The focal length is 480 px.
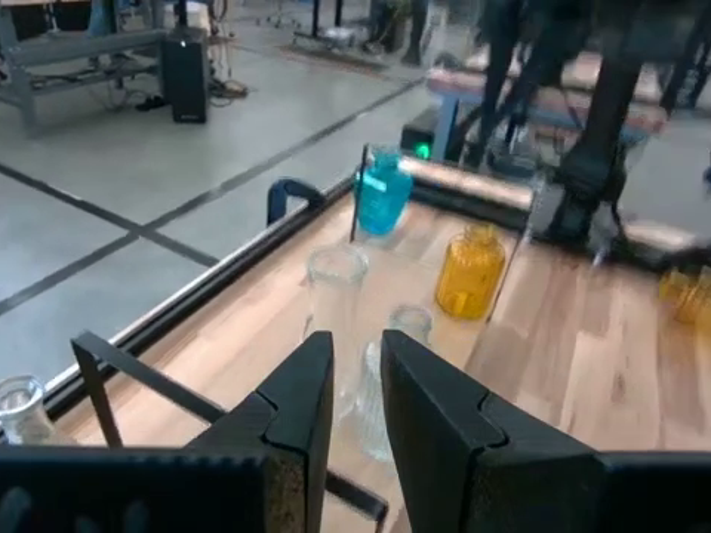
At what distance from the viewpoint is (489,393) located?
77 millimetres

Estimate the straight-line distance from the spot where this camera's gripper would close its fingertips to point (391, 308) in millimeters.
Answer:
434

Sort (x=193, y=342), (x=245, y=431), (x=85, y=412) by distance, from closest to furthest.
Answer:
(x=245, y=431), (x=85, y=412), (x=193, y=342)

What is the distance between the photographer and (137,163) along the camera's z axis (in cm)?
290.0

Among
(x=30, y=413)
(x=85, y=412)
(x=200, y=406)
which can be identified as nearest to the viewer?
(x=200, y=406)

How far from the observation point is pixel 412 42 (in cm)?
581.2

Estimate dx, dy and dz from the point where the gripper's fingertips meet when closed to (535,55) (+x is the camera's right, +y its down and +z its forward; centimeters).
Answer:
(12.2, -16.6, 23.1)

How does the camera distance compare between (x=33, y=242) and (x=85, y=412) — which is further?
(x=33, y=242)

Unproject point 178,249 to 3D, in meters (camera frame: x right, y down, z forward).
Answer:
(-0.825, -0.079, 2.177)

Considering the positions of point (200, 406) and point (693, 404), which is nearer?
point (200, 406)

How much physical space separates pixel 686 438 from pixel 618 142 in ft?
1.272

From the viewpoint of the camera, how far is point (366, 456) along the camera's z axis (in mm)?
381

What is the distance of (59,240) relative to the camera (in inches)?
83.84

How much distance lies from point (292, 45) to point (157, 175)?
3.822 metres

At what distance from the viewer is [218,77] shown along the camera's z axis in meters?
4.507

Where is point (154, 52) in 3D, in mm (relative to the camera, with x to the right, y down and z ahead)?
(-1601, -1708, 3704)

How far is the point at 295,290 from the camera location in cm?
61.8

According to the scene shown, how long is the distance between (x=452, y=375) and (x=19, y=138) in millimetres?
3799

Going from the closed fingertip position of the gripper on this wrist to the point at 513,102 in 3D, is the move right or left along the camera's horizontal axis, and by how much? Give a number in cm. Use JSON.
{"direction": "right", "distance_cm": 11.3}

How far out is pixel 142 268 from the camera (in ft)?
6.612

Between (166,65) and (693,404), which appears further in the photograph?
(166,65)

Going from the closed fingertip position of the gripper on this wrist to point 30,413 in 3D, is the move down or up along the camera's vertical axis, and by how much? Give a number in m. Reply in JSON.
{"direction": "down", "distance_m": 0.070}

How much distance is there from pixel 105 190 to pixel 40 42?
136.2 cm

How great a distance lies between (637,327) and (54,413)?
67.9cm

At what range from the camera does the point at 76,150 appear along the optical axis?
296.4cm

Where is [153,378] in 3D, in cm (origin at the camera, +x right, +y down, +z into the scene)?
(-11.0, 6.1, 25.1)

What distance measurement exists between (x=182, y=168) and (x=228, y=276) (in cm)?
255.0
